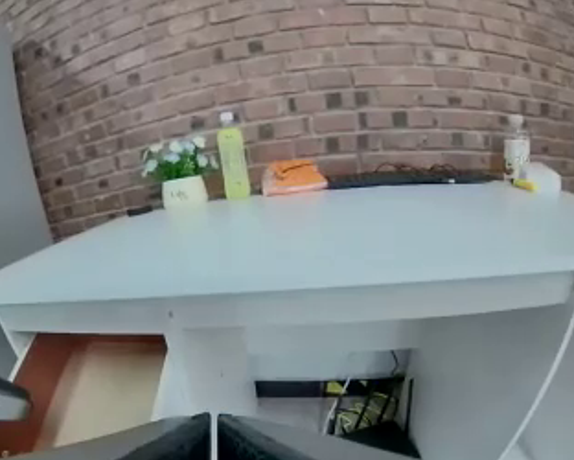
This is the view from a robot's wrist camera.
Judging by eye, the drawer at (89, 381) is 357 mm from the camera.
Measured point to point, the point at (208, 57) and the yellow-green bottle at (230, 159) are 312 mm apart.
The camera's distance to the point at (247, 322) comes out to 288 mm.
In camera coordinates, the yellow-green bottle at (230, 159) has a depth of 707 mm.
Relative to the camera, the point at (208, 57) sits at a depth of 724 mm.
